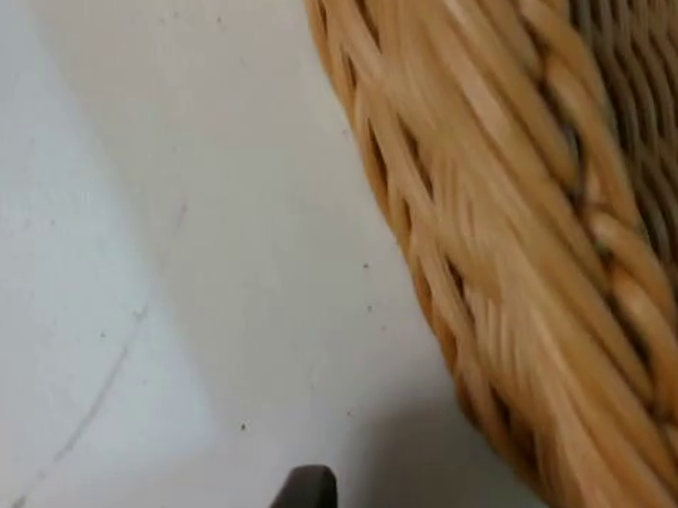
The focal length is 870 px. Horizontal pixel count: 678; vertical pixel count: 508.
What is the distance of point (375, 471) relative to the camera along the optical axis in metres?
0.154

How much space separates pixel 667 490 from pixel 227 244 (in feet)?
0.257

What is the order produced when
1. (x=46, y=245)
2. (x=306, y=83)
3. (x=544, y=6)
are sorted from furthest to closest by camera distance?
(x=306, y=83) > (x=46, y=245) > (x=544, y=6)

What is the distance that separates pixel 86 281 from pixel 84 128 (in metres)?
0.023

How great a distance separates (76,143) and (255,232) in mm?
31

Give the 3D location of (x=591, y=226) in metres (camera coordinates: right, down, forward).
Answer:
(0.029, -0.003, 0.099)

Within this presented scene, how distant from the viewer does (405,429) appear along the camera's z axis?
158mm

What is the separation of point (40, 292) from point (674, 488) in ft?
0.299

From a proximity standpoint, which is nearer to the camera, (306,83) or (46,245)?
(46,245)

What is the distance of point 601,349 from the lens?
10.0 cm

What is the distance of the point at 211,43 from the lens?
0.489 ft

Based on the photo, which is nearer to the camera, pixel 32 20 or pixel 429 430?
pixel 32 20

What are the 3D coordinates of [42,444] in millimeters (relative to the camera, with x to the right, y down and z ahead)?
(-43, 28, 129)

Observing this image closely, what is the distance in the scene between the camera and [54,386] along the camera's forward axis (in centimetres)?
13.0

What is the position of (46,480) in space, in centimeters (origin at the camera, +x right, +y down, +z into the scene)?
(-4.2, 3.3, 12.8)

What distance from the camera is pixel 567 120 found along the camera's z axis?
98mm

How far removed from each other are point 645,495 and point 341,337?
2.57 inches

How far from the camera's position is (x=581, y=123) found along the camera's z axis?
0.320ft

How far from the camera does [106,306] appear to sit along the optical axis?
5.33 inches

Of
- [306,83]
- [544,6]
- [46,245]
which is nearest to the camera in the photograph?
[544,6]

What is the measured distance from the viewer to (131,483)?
13.4 cm

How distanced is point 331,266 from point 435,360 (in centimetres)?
2.7
